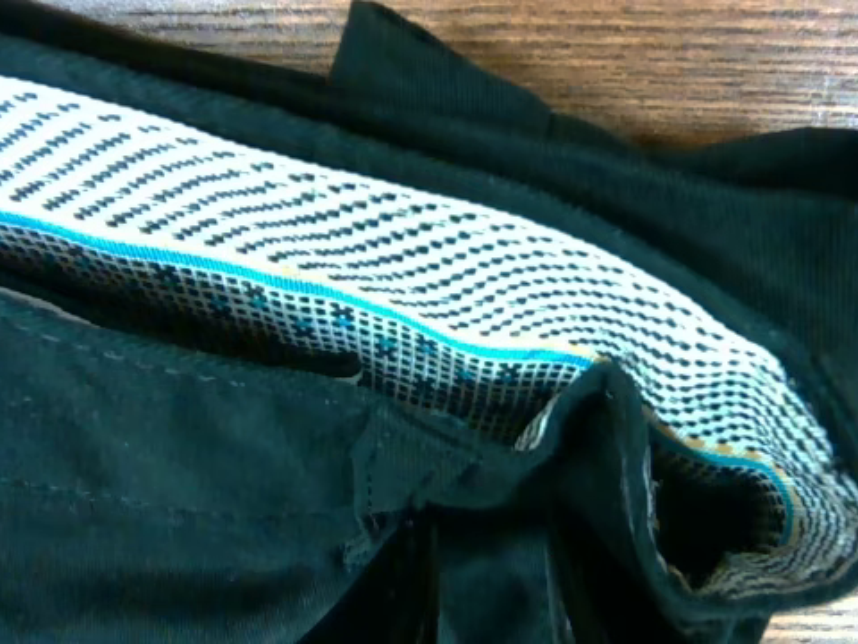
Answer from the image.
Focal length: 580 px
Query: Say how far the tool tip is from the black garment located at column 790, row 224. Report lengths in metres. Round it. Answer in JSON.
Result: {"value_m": 0.06}
